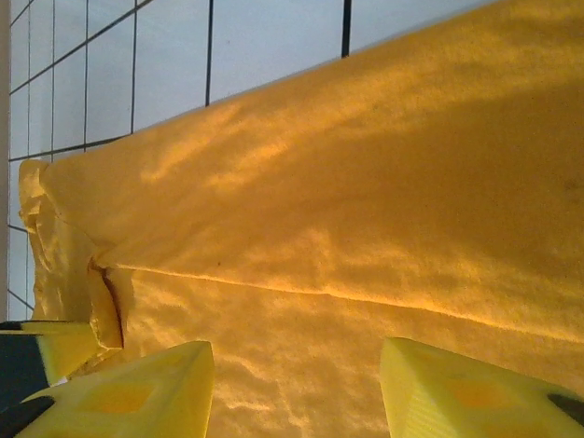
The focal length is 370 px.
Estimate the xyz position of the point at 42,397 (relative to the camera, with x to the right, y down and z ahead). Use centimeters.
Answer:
(-4.4, 3.2, 6.4)

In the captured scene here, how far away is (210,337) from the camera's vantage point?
0.217 metres

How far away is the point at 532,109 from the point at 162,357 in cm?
12.6

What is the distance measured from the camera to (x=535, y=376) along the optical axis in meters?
0.113

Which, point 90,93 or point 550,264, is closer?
point 550,264

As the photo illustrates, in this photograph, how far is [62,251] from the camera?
14.36 inches

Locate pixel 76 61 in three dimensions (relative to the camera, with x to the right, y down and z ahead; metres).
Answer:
(-0.218, -0.160, 0.370)

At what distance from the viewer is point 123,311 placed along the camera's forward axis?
0.286 meters

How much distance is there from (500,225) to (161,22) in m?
0.257

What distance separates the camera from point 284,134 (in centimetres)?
18.2

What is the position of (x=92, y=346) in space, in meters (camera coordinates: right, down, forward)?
(-0.147, 0.094, 0.268)

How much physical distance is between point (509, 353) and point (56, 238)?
1.335 feet

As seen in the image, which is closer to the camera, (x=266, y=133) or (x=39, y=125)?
(x=266, y=133)

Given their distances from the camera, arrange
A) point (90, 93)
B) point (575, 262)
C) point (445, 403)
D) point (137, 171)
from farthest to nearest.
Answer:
point (90, 93) > point (137, 171) > point (575, 262) > point (445, 403)

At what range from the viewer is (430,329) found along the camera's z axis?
13.4 centimetres

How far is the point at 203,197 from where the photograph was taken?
22.3cm

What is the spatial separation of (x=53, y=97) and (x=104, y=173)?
0.183 meters

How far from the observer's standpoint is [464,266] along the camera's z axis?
0.127 metres

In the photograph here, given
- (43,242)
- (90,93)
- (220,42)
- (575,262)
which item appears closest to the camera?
(575,262)

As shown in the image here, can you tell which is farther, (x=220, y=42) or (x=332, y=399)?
(x=220, y=42)

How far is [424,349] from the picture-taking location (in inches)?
3.21

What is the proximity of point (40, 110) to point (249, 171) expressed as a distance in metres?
0.399

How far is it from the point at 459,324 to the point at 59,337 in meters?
0.251
